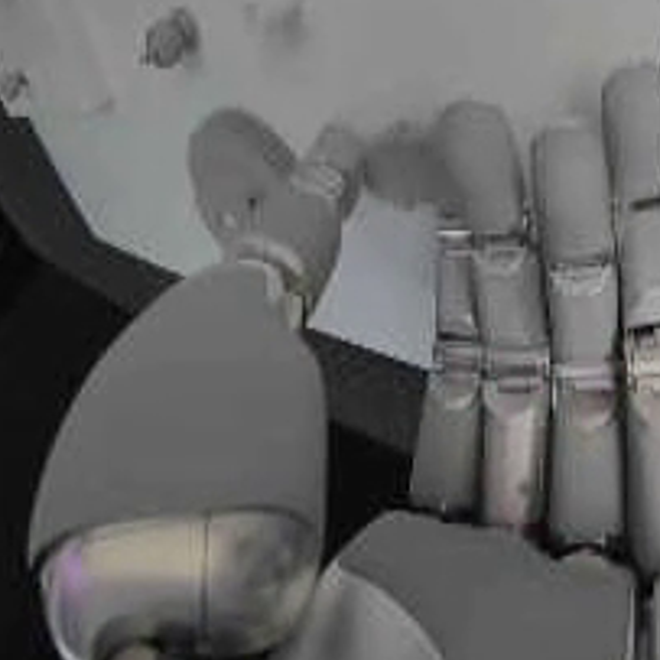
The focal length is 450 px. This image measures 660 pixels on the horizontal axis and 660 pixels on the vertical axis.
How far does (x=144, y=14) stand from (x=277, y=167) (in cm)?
7.5

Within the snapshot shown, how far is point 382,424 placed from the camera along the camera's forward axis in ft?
0.88

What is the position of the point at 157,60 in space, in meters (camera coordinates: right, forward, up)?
(-0.060, 0.132, 0.070)

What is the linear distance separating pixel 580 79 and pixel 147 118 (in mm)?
182

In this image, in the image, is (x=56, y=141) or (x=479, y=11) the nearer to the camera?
(x=479, y=11)

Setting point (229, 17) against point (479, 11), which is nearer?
point (479, 11)

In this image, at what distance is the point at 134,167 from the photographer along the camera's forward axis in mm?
227

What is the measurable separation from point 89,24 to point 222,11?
0.09m

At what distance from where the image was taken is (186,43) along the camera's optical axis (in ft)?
0.46

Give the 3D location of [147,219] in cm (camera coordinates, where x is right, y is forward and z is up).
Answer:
(-11.6, 26.3, 5.3)

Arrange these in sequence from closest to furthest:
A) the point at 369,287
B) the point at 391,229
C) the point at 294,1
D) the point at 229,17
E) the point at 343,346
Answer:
the point at 294,1 < the point at 229,17 < the point at 391,229 < the point at 369,287 < the point at 343,346

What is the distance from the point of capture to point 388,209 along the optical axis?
0.15 meters

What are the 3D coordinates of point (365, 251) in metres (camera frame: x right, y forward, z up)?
(0.013, 0.166, 0.024)

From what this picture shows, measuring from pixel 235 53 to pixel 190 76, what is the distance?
29 millimetres

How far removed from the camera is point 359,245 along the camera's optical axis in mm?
166

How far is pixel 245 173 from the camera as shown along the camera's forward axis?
0.501ft

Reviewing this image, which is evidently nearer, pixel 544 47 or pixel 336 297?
pixel 544 47

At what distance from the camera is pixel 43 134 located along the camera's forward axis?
27.8cm

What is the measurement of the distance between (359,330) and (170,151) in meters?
0.11

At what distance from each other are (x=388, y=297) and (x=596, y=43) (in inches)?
4.49

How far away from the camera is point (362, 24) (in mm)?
105

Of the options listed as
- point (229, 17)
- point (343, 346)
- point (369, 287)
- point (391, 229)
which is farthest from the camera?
point (343, 346)

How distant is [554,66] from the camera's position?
0.09m
